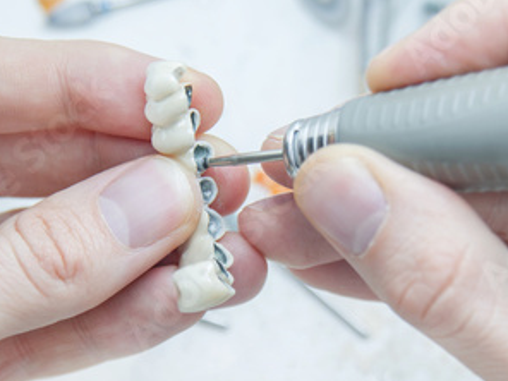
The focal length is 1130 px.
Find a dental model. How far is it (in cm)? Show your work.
Pixel: (191, 155)
Endpoints: (163, 62), (213, 306)
Size in the image = √((213 - 163)² + (306 - 62)²) = 249 px
Real size ≈ 5.4 cm
Depth = focal length · real size / size in the image = 1130 · 5.4 / 249 = 24.5 cm
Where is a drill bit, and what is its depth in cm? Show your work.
Pixel: (244, 158)
Endpoints: (205, 163), (282, 155)
Size in the image = √((282 - 205)² + (163 - 155)²) = 77 px
Real size ≈ 1.6 cm
Depth = focal length · real size / size in the image = 1130 · 1.6 / 77 = 23.5 cm
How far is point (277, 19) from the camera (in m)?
0.361
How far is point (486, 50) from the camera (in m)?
0.239
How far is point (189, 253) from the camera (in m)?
0.252
